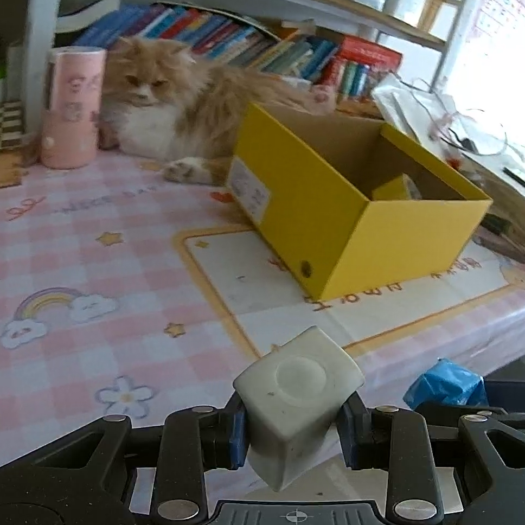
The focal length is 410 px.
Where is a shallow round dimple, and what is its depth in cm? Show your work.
Position in the image: (299, 377)
Edges: (276, 377), (326, 377)
Span in pixels = 326 − 276 = 50 px
True span ≈ 1.5 cm
Depth = focal length × true span / span in pixels = 410 × 1.5 / 50 = 12.3 cm
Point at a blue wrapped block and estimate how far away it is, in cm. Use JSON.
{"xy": [443, 383], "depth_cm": 19.7}
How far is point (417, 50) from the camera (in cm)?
105.2
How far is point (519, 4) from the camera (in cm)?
122.4
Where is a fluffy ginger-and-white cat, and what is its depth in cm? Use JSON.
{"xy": [167, 104], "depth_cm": 53.6}
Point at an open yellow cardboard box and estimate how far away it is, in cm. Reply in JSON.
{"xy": [351, 212], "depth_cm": 33.0}
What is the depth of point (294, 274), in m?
0.41
